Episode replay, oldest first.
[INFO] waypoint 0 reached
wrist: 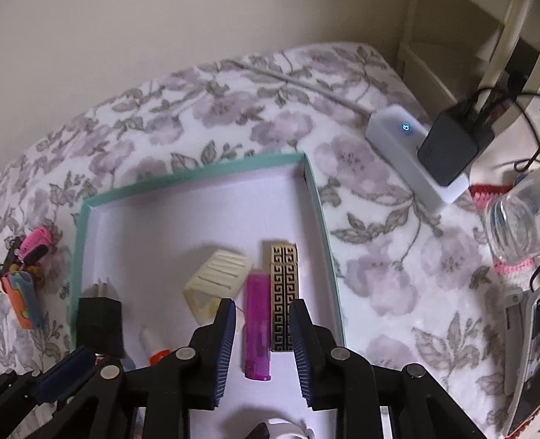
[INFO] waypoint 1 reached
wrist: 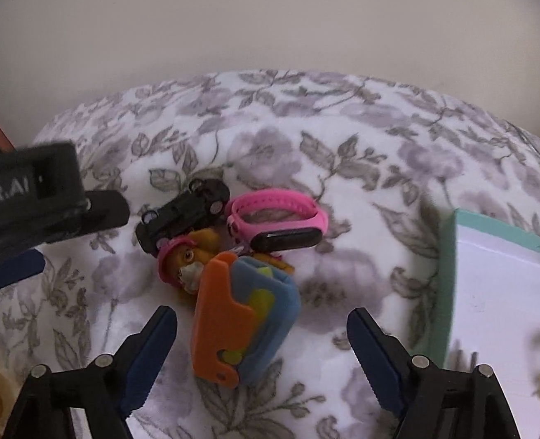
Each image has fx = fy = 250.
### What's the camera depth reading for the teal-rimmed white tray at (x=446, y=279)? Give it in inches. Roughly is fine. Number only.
5

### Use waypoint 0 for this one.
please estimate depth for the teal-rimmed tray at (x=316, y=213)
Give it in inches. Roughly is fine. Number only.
8

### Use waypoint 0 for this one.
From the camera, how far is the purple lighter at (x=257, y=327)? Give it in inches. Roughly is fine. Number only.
7

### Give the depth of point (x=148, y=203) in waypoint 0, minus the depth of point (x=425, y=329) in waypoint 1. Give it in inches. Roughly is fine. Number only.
4

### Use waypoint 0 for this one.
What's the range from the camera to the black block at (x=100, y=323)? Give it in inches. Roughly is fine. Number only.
6

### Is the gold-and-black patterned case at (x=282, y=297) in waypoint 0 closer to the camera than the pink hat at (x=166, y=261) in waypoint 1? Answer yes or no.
No.

